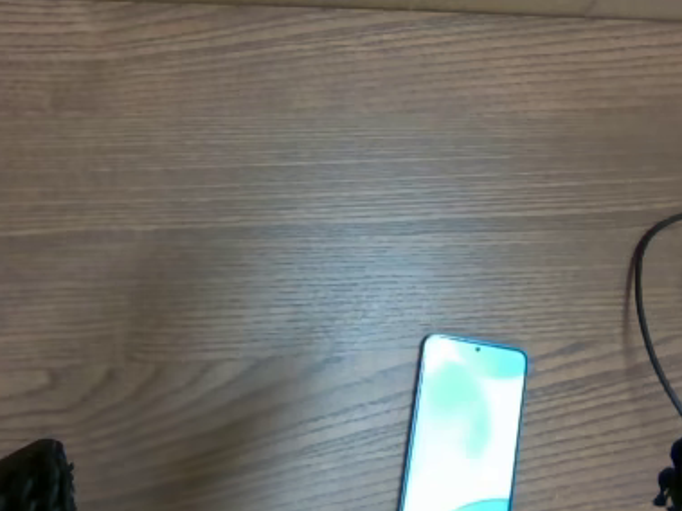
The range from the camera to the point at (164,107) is 40.8 centimetres.
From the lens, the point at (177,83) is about 41.2 centimetres away.
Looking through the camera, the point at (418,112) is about 43.1 centimetres away.
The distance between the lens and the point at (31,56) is 40.2 centimetres.
